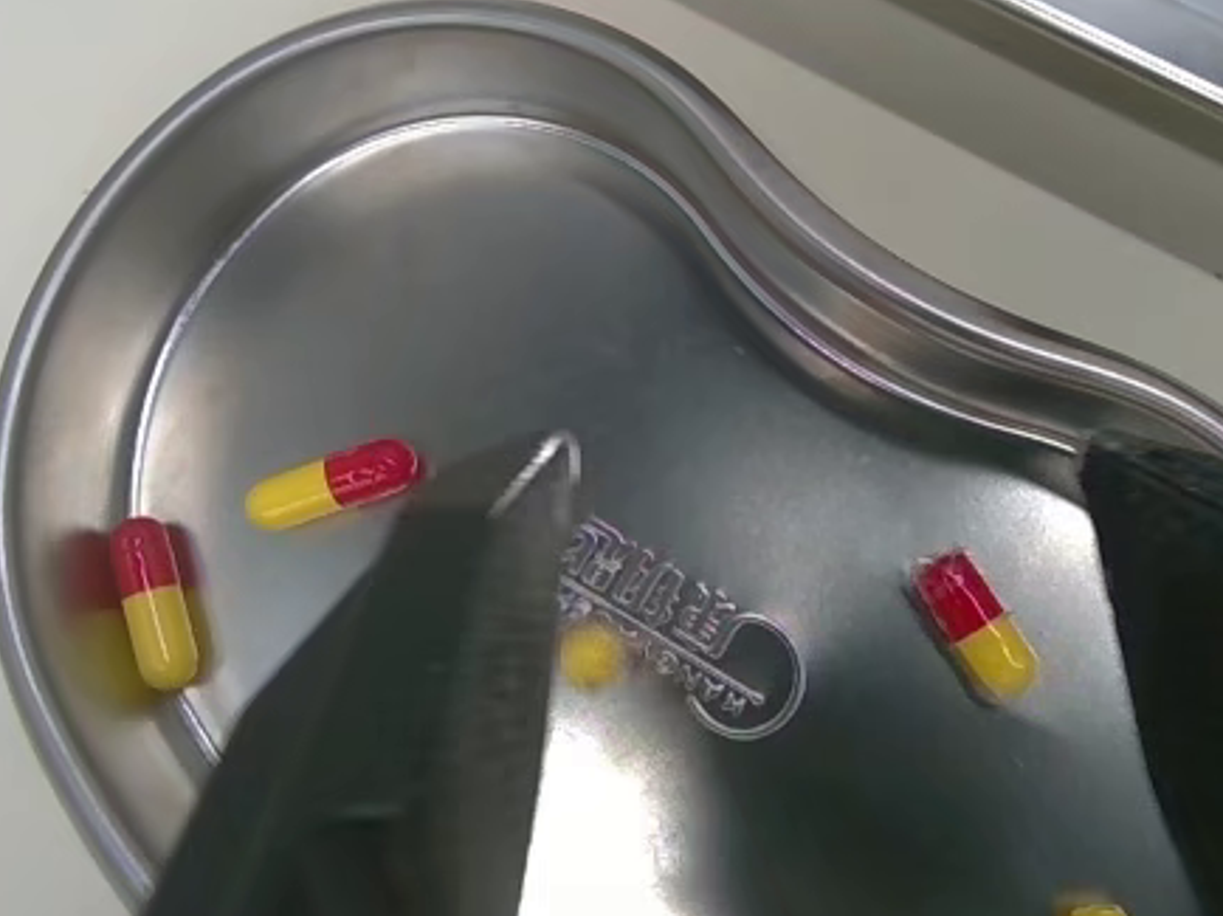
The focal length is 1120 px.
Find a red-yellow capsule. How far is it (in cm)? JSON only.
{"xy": [996, 658], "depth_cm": 13.6}
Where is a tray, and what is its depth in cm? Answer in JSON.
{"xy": [457, 226], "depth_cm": 15.9}
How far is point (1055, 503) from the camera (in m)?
0.141
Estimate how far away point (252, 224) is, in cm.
16.0
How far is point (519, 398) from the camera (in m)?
0.153
